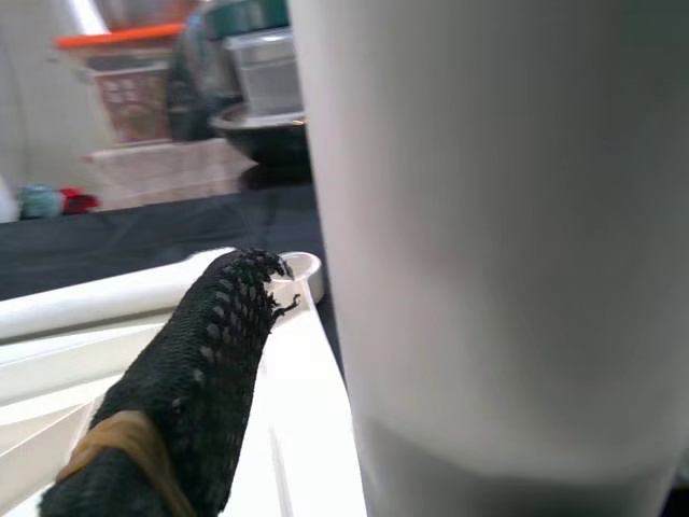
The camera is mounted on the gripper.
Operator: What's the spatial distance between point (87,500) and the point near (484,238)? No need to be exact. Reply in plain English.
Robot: The point near (484,238) lies at a distance from point (87,500) of about 2 inches.
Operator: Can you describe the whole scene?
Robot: A large, smooth white cylindrical object fills much of the right side, close to the camera. On the left, a gripper finger wrapped in frayed black mesh with a tan band reaches over a white plastic tray or rack on a dark surface. Blurry containers, a dark bowl and some colourful items sit in the background.
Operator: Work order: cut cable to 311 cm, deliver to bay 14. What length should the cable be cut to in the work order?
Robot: The cable should be cut to 311 cm.
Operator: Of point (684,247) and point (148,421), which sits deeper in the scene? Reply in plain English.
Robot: Given point (684,247) and point (148,421), the farther one from the lens is point (148,421).
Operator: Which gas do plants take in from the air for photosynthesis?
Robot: Carbon dioxide
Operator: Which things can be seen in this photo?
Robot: White cylinder, black-wrapped finger, white tray, stacked containers, dark bowl
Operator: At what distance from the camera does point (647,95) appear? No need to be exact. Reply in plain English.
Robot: In camera coordinates, point (647,95) has a depth of 2 inches.
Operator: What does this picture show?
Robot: It shows a close-up from a gripper with a black mesh-covered finger beside a big white cylindrical object, with a white plastic tray below and containers behind.
